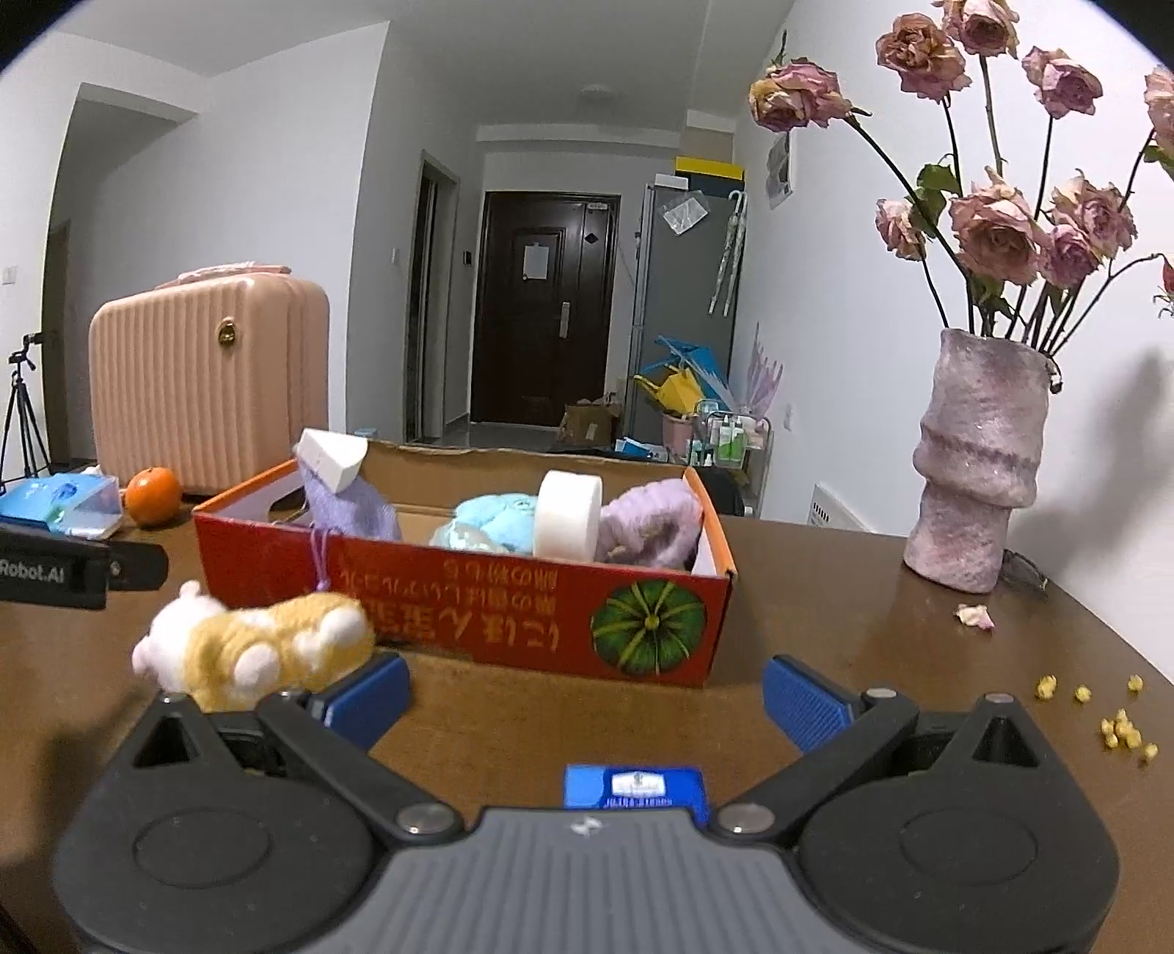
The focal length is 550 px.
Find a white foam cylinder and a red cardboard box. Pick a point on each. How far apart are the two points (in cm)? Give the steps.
White foam cylinder: pixel (569, 498), depth ≈ 30.9 cm
Red cardboard box: pixel (605, 621), depth ≈ 27.9 cm
Difference in the image plane ≈ 6.7 cm
Depth difference = 30.9 - 27.9 = 3.0 cm
Total distance = sqrt(difference in the image plane^2 + depth difference^2) = sqrt(6.7^2 + 3.0^2) = 7.3 cm
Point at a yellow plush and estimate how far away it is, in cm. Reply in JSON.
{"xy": [221, 657], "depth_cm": 18.5}
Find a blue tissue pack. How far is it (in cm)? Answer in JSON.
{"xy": [588, 787], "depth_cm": 18.8}
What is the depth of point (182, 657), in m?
0.19
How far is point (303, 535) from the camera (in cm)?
27.1
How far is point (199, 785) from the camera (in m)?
0.05
